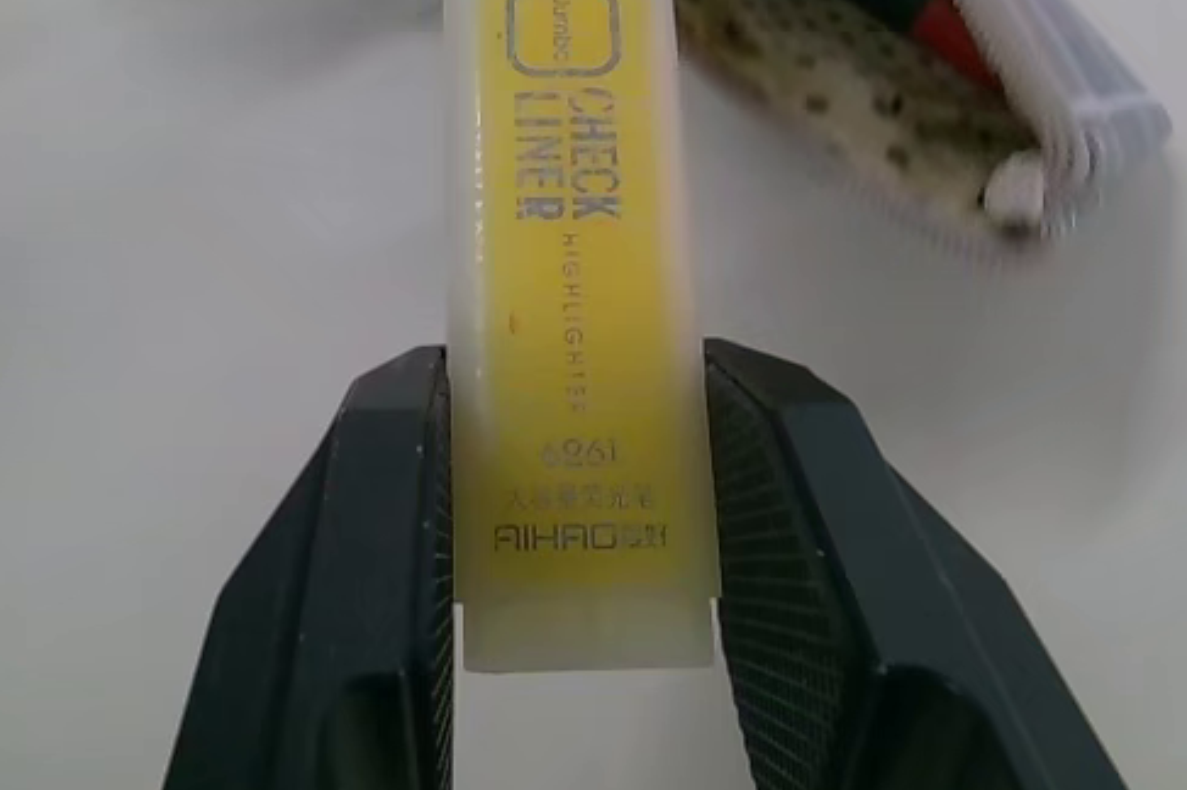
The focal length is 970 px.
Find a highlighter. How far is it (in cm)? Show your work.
Location: (583, 525)
Opposite edges: (451, 196), (682, 190)
Size in the image = sqrt((682 - 451)^2 + (196 - 190)^2) = 231 px
Physical size: about 2.2 cm
Distance = focal length * physical size / size in the image = 970 * 2.2 / 231 = 9.2 cm
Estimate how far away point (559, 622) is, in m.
0.085
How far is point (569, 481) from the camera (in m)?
0.087
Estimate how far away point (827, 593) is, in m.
0.062
